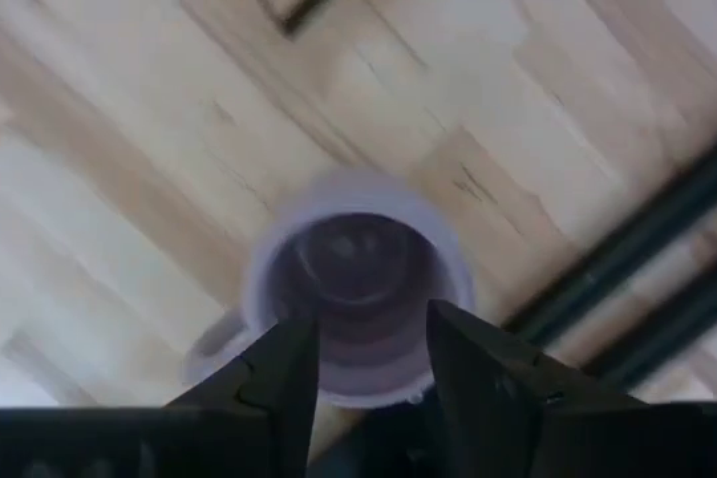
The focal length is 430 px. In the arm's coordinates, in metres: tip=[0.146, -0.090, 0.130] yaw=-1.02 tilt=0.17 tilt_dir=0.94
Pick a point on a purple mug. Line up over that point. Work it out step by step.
Purple mug: pixel (359, 256)
Spot straight below the gripper: (366, 229)
Gap right in the image ~ -0.004 m
Gap up in the image ~ -0.015 m
Image right, in the arm's axes = (cos(yaw), sin(yaw)) = (cos(-1.02), sin(-1.02)) = (0.523, -0.852)
Image up, in the arm's axes = (-sin(yaw), cos(yaw)) = (0.852, 0.523)
Move = gap right * image right + gap up * image up = -0.004 * (0.523, -0.852) + (-0.015) * (0.852, 0.523) = (-0.015, -0.004) m
Goal = tip + move = (0.146, -0.090) + (-0.015, -0.004) = (0.131, -0.094) m
Distance to move = sqrt((-0.015)**2 + (-0.004)**2) = 0.016 m
Lined up already (within 0.02 m)? 0.016 < 0.02, so yes
